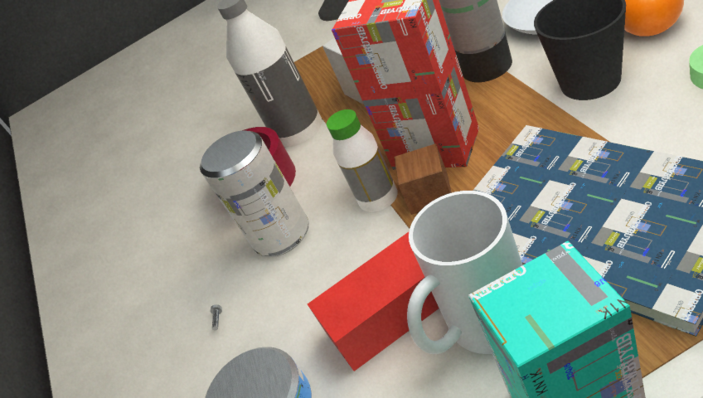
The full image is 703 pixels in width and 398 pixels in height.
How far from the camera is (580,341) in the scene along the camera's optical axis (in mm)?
393

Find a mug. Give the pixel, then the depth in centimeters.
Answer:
(452,283), 48.5 centimeters

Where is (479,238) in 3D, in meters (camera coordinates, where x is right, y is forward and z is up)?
(0.101, 0.548, -0.031)

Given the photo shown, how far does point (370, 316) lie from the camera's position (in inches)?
21.78

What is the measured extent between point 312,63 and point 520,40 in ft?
0.967

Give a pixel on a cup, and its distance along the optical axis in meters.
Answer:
[586, 55], 0.664 meters

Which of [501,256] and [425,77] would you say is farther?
[425,77]

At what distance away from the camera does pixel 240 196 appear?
655 mm

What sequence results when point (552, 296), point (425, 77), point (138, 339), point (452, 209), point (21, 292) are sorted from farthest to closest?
point (21, 292) → point (138, 339) → point (425, 77) → point (452, 209) → point (552, 296)

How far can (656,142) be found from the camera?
0.636 meters

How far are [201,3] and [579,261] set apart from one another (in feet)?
3.473

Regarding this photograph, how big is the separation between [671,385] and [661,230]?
0.128 metres

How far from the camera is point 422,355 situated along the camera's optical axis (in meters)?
0.563

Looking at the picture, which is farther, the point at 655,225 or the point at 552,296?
the point at 655,225

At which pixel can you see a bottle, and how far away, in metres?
(269, 75), 0.780 metres

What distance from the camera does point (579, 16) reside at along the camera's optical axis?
2.359ft

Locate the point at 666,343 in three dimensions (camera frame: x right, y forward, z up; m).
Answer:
(0.225, 0.493, -0.103)

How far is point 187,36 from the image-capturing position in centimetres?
121.8

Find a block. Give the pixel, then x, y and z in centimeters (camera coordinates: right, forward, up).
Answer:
[372,303], at (1.7, 56.2, -8.5)

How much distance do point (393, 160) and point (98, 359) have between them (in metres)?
0.365

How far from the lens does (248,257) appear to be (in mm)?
730
